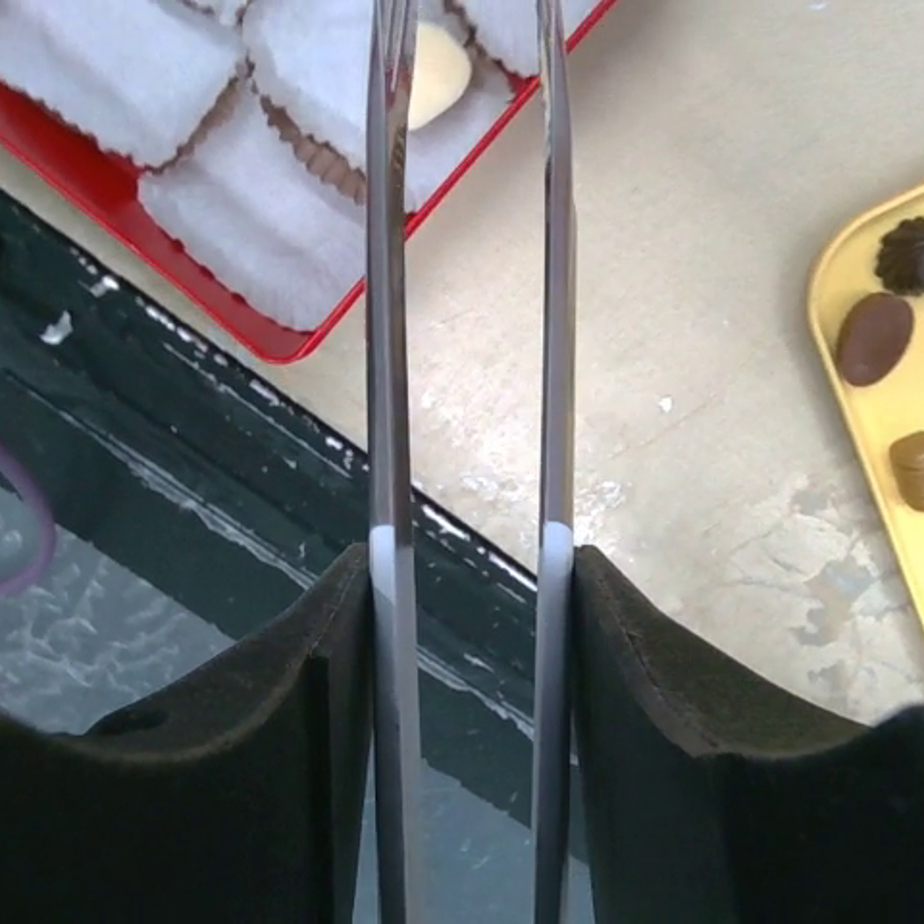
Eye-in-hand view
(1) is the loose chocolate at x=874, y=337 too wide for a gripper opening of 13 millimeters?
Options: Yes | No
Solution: Yes
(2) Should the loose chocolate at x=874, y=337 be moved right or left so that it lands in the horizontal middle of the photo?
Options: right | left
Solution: left
